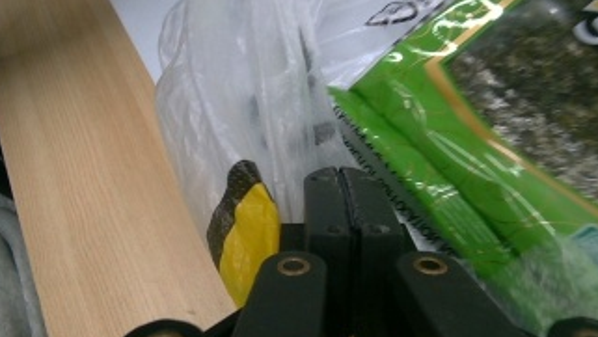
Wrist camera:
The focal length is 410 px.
Input: What's the distance to the spot at (574,239) from the camera position? Use inches. Leave out the unit.
Output: 3.1
Input: The spot at (38,36) is how far from the spot at (490,311)? Use inches. Leave out the unit.
Output: 11.4
Input: Measured from the camera, is the spot at (438,15) farther than the spot at (53,120)? Return a boolean.
Output: false
Input: checking depth order, the spot at (479,12) or the spot at (38,36) nearer the camera?
Output: spot at (479,12)
Input: what's the gap in depth from the spot at (490,311) to the spot at (146,51)
Use inches. Leave out the unit.
Output: 4.9
